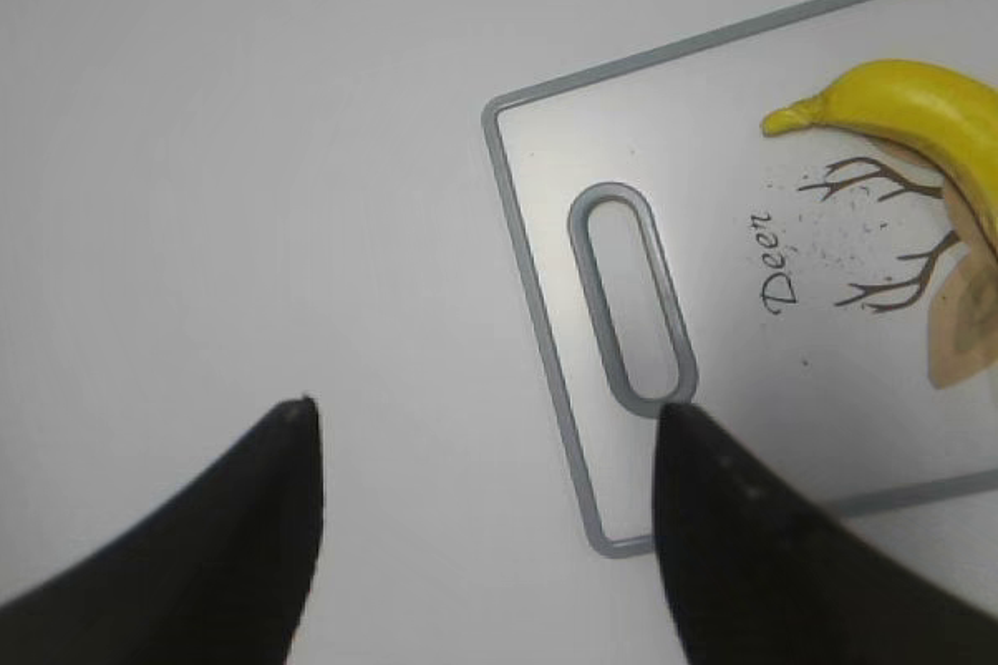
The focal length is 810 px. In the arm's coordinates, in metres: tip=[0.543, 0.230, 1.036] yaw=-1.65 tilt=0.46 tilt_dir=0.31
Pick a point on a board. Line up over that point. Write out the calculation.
Board: at (667, 88)
Going straight down, the gripper lands at: (581, 352)
Gap right in the image ≈ 0.039 m
Gap up in the image ≈ 0.124 m
Image right, in the arm's axes = (cos(yaw), sin(yaw)) = (cos(-1.65), sin(-1.65)) = (-0.079, -0.997)
Image up, in the arm's axes = (-sin(yaw), cos(yaw)) = (0.997, -0.079)
Move = gap right × image right + gap up × image up = 0.039 × (-0.079, -0.997) + 0.124 × (0.997, -0.079) = (0.121, -0.049) m
New position = tip + move = (0.543, 0.230) + (0.121, -0.049) = (0.664, 0.181) m
Length of the move = √(0.121² + (-0.049)²) = 0.131 m
Already lined up (within 0.02 m)? 0.131 ≥ 0.02, so no
